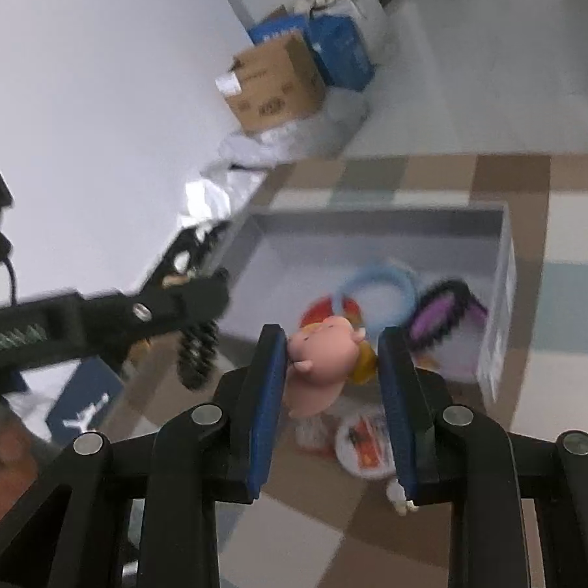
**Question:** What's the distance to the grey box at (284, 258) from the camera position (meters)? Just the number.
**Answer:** 0.312

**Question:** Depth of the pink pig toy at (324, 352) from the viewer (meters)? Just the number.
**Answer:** 0.110

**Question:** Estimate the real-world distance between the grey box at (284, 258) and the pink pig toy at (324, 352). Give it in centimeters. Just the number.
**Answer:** 20.6

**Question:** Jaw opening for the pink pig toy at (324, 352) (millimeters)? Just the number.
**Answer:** 19

